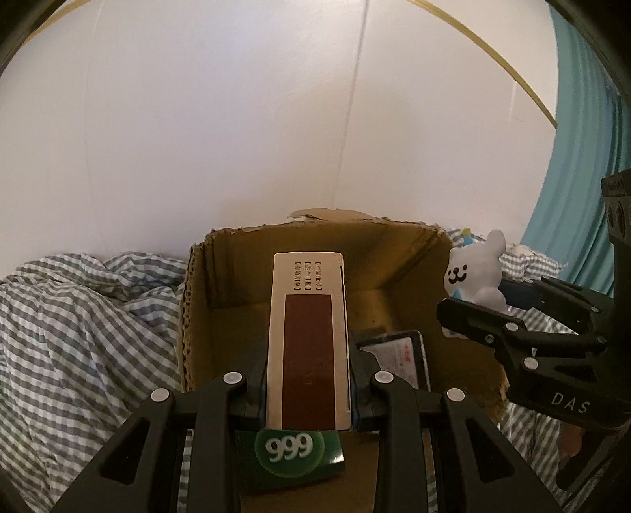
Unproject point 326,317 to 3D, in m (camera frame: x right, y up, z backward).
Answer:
(0.007, -0.020, -0.097)

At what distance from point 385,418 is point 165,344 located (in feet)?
0.83

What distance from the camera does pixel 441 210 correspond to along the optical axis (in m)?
0.42

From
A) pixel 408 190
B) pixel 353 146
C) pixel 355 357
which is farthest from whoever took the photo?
pixel 408 190

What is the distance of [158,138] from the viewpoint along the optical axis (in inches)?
9.36

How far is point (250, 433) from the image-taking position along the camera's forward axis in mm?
155

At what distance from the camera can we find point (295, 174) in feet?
1.06

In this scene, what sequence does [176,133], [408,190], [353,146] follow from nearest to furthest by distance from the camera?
[176,133] → [353,146] → [408,190]

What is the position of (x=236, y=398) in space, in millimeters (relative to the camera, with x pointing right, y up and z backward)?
(-25, -45, -73)

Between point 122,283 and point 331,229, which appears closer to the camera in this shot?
point 331,229

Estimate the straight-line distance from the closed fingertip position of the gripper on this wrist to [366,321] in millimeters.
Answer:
203

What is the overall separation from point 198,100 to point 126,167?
13.6cm

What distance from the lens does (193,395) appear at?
0.07 meters

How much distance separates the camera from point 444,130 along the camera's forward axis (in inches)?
12.29

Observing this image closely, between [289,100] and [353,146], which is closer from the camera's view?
[289,100]

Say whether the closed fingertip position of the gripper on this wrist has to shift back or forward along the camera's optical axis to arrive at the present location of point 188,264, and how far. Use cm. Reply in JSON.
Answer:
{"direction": "forward", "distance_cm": 2.3}

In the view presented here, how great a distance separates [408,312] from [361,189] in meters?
0.20

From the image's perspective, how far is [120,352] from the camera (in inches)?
7.31

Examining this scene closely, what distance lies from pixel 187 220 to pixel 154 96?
0.19m

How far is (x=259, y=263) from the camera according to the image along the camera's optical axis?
0.21 m

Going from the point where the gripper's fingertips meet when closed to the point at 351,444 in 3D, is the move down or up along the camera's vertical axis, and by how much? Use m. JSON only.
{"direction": "down", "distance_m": 0.158}

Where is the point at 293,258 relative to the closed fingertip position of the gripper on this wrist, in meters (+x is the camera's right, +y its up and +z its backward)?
(-0.007, 0.039, 0.020)

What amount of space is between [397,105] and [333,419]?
1.223 feet

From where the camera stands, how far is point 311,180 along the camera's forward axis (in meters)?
0.33

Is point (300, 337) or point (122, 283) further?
point (122, 283)

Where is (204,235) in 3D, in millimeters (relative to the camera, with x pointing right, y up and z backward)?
(-161, 48, -346)

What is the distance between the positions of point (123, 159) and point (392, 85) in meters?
0.39
